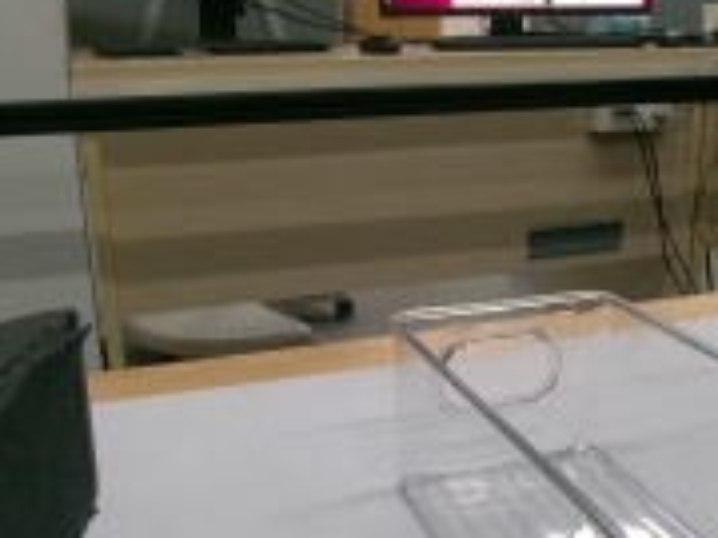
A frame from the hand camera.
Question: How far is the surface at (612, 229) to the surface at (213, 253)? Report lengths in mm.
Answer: 808 millimetres

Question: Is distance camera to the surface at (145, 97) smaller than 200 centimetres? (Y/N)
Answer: Y

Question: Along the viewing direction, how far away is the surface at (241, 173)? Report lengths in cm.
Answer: 151.2 centimetres

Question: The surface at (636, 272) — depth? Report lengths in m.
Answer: 1.871 metres

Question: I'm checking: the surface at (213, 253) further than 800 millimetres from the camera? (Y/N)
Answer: Y

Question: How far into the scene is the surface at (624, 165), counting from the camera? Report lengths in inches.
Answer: 67.6 inches

